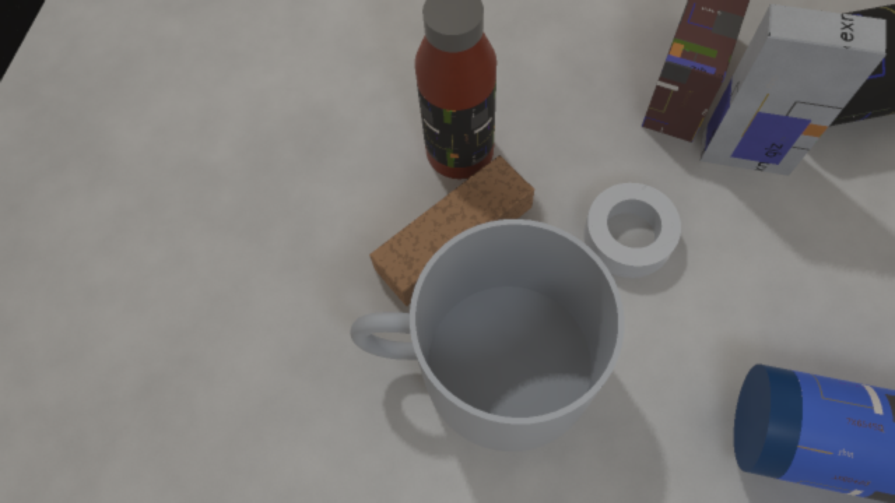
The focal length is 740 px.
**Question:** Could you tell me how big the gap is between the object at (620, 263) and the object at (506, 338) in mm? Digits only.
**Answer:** 33

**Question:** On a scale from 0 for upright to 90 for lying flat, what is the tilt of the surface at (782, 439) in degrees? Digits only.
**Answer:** 60

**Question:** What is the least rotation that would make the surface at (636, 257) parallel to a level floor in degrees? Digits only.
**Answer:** 1

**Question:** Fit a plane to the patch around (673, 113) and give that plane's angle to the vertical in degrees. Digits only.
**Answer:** 0

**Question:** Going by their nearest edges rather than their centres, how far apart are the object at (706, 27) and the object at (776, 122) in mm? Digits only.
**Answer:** 5

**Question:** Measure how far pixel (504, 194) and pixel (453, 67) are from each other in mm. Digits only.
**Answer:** 92

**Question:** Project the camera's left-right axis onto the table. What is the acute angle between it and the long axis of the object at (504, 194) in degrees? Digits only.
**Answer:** 40

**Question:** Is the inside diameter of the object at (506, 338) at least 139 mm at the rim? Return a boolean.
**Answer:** False

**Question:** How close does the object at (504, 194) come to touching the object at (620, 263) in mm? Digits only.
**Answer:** 34

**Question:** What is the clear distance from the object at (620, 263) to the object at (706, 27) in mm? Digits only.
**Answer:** 51

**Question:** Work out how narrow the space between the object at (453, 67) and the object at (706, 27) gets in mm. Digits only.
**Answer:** 97

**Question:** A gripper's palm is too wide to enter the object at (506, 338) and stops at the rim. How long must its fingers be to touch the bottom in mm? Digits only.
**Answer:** 88

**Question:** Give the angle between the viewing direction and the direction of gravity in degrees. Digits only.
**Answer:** 23

